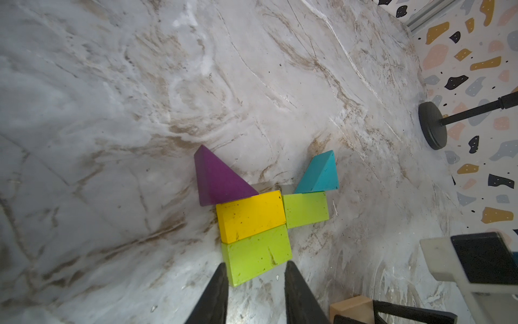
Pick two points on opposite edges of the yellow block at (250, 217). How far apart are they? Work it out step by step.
Physical size ≈ 6.1 cm
Endpoints: (219, 225), (284, 209)
Size in the image = sqrt((284 - 219)^2 + (225 - 209)^2) = 67 px
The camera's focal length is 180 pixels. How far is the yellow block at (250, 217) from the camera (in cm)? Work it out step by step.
Depth = focal length * physical size / size in the image = 180 * 6.1 / 67 = 16.4 cm
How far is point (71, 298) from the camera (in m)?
0.105
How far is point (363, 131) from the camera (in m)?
0.298
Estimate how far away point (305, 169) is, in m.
0.217
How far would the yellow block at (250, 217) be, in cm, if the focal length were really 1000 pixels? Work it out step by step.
Depth = focal length * physical size / size in the image = 1000 * 6.1 / 67 = 91.0 cm
